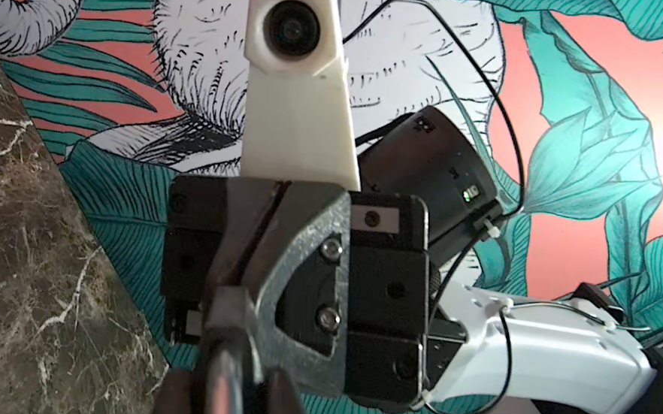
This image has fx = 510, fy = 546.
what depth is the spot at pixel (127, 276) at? Maybe 73.4 cm.
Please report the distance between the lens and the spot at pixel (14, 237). Looks like 45.5 cm.
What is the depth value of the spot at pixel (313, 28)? It's 18.5 cm away.
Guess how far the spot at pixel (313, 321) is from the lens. Somewhere near 17.7 cm.
